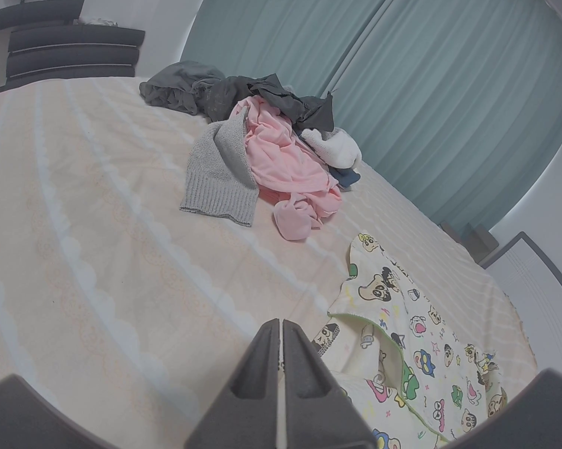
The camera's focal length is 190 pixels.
range to point (291, 262) (metres): 0.23
far object point (421, 346) vs point (130, 370): point (421, 346)
camera depth of point (390, 231) (metres): 0.48
sensor-to-point (443, 314) distance (metres): 0.33
farther from lens, point (328, 248) or point (447, 276): point (447, 276)
